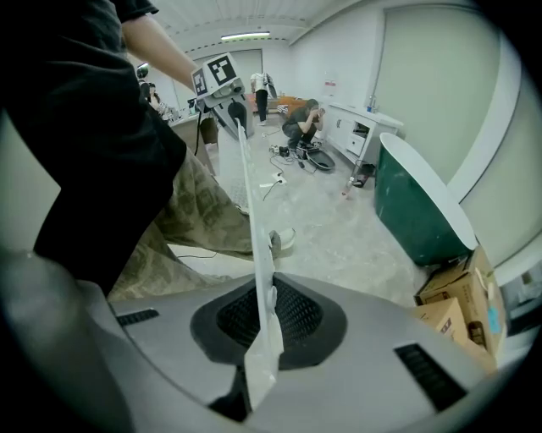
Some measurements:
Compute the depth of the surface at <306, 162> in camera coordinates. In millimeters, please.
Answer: 2005mm
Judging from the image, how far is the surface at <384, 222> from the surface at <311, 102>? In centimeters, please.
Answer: 208.8cm
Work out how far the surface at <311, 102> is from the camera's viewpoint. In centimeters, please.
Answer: 170.6cm
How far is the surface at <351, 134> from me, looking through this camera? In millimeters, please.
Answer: 1559mm
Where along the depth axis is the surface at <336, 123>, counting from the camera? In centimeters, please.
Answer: 182.0cm
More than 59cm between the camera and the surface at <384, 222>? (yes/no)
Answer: yes
